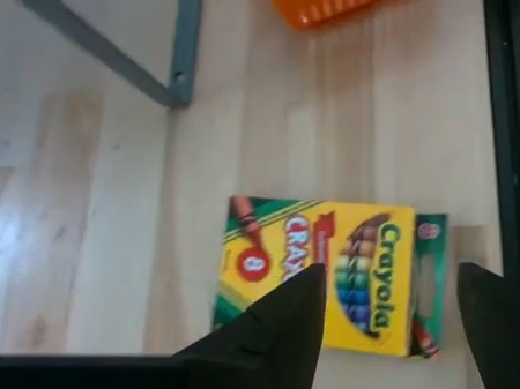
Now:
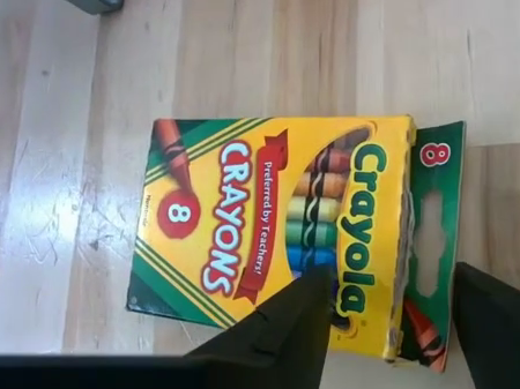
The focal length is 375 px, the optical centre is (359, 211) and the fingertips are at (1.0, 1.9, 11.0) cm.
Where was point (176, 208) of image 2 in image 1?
[251, 260]
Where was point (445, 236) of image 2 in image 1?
[436, 283]
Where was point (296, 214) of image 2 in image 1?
[342, 266]
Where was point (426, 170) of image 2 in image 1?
[423, 240]
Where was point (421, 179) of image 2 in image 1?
[420, 245]
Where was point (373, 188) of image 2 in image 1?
[393, 251]
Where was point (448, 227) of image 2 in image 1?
[438, 278]
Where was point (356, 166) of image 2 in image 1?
[381, 237]
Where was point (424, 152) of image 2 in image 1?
[422, 229]
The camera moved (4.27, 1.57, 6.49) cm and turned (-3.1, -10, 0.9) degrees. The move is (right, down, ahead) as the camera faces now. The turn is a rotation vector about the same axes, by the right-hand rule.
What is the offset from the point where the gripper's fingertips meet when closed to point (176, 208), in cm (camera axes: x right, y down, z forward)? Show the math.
In image 1: (251, 260)
Lens distortion: small
Without the rotation = (251, 260) rotated by (3.1, 10, -0.9) degrees = (320, 239)
Disparity in x = 320 - 176 = 144 px
Pixels from centre = 320 - 359 = -39 px
Depth = (focal length * move right - pixels from centre * move ahead) / disparity = (375 * 4.27 - (-39) * 6.49) / 144 = (1601.25 - (-253.11)) / 144 = 1854.36 / 144 = 12.9 cm
Right of the camera = (x - centre x) * depth / focal length = (176 - 359) * 12.9 / 375 = -6.3 cm
Down from the camera = (y - centre y) * depth / focal length = (208 - 211) * 12.9 / 375 = -0.1 cm
From the fingertips = (right, down, depth) - fingertips = (-6.3, -0.1, 12.9) - (1.0, 1.9, 11.0) = (-7.3, -2.0, 1.9) cm
Between the fingers? no
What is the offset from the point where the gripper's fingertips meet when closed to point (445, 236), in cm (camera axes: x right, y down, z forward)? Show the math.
In image 1: (436, 283)
Lens distortion: small
Without the rotation = (436, 283) rotated by (3.1, 10, -0.9) degrees = (507, 264)
Disparity in x = 507 - 445 = 62 px
Pixels from centre = 507 - 359 = 148 px
Depth = (focal length * move right - pixels from centre * move ahead) / disparity = (375 * 4.27 - 148 * 6.49) / 62 = (1601.25 - 960.52) / 62 = 640.73 / 62 = 10.3 cm
Right of the camera = (x - centre x) * depth / focal length = (445 - 359) * 10.3 / 375 = 2.4 cm
Down from the camera = (y - centre y) * depth / focal length = (236 - 211) * 10.3 / 375 = 0.7 cm
From the fingertips = (right, down, depth) - fingertips = (2.4, 0.7, 10.3) - (1.0, 1.9, 11.0) = (1.4, -1.2, -0.7) cm
Between the fingers? maybe
